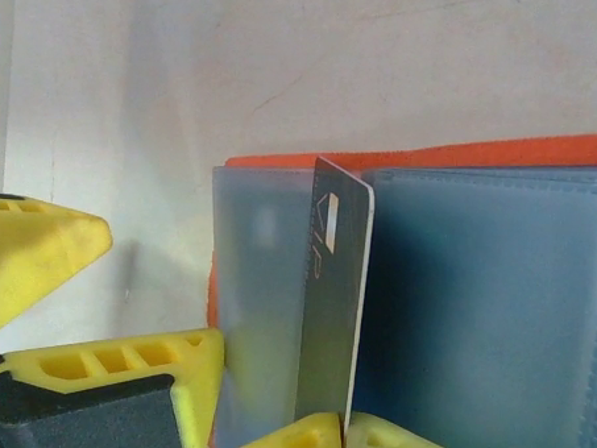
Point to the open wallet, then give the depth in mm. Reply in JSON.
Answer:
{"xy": [497, 308], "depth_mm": 82}

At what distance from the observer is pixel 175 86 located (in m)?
0.220

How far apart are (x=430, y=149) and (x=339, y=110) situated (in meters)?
0.034

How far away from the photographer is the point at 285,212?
0.134 metres

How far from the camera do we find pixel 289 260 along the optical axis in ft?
0.431

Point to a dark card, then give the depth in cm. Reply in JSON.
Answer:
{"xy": [336, 297], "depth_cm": 9.7}

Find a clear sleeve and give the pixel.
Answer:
[262,297]

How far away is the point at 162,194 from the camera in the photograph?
0.737 ft

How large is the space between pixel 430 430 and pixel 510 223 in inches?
1.62

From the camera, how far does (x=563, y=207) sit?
0.074 meters

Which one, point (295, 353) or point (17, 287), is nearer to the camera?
point (295, 353)

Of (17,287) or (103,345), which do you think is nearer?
(103,345)

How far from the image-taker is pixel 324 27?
144 mm

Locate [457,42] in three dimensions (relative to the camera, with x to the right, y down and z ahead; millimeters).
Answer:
(33, -38, 108)

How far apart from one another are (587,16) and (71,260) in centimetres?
21.1

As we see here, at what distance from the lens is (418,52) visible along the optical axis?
11.7cm

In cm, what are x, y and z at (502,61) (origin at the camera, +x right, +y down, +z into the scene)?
(4.0, -3.2, 9.9)

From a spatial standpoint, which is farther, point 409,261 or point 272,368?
point 272,368

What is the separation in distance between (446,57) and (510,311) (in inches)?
2.29

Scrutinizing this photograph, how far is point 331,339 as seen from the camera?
3.87 inches
